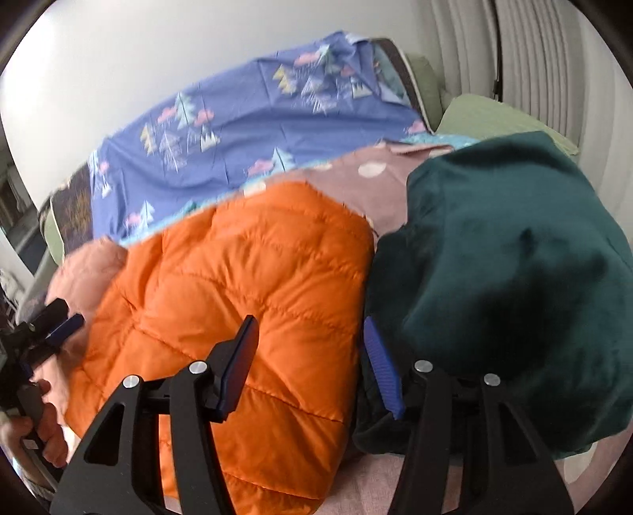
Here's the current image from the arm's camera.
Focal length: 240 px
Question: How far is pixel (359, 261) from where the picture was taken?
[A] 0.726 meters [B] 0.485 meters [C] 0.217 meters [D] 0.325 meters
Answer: C

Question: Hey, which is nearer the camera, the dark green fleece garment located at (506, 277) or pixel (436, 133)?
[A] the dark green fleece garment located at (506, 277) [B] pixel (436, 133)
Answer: A

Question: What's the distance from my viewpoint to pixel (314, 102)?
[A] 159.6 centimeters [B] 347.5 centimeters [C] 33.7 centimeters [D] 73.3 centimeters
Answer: D

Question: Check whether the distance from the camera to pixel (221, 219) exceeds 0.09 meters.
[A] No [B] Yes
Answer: B

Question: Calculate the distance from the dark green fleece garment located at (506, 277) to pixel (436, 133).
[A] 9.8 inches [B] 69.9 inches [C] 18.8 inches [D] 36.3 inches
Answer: D

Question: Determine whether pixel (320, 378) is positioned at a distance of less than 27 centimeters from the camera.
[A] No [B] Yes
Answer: B

